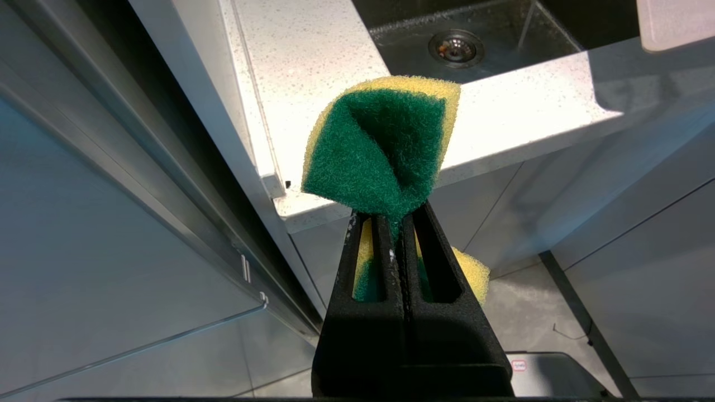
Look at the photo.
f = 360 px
The z-distance from the camera to the surface at 553,343 is 1099 millimetres.
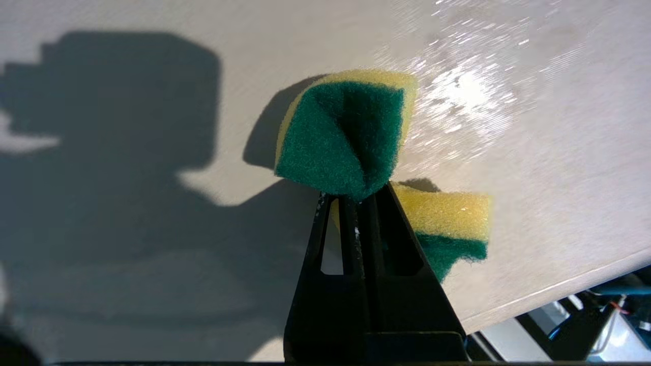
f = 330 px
The z-distance from the camera to the surface at 591,317 is 457 millimetres.
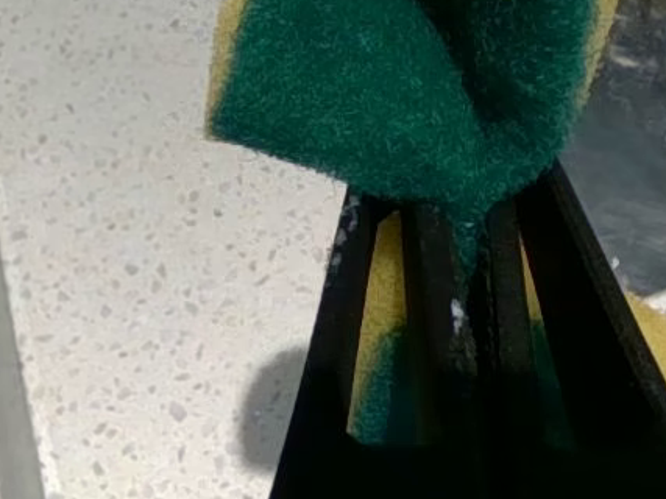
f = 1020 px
The z-distance from the camera to the surface at 294,230 is 332 millimetres.
